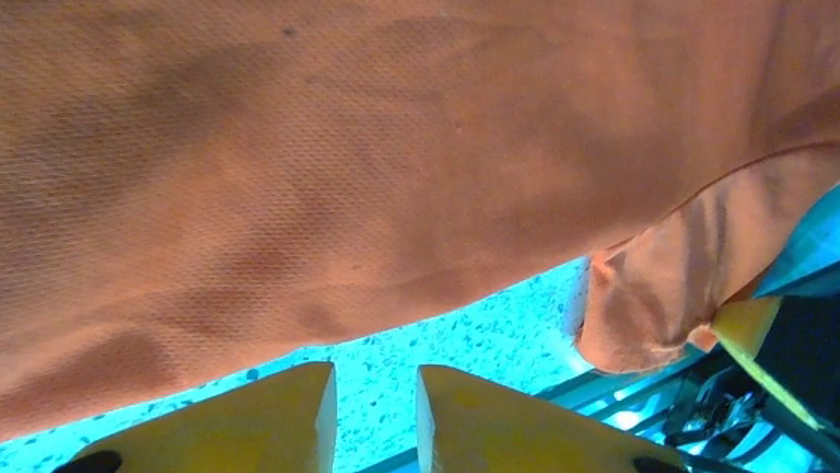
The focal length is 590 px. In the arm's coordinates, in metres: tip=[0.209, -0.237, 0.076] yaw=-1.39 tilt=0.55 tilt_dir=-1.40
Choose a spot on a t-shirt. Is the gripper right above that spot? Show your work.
T-shirt: at (337, 91)
Going straight down, the gripper lands at: (239, 220)
Offset right in the picture ≈ 0.027 m
Offset up in the picture ≈ 0.027 m
Picture right, in the arm's axes = (cos(yaw), sin(yaw)) = (cos(-1.39), sin(-1.39)) = (0.180, -0.984)
Picture up, in the arm's axes = (-sin(yaw), cos(yaw)) = (0.984, 0.180)
Move = offset right × picture right + offset up × picture up = 0.027 × (0.180, -0.984) + 0.027 × (0.984, 0.180) = (0.031, -0.022) m
Goal = tip + move = (0.209, -0.237) + (0.031, -0.022) = (0.240, -0.259) m
Distance to move = √(0.031² + (-0.022)²) = 0.038 m
Lined up (within 0.02 m)? 0.038 ≥ 0.02, so no
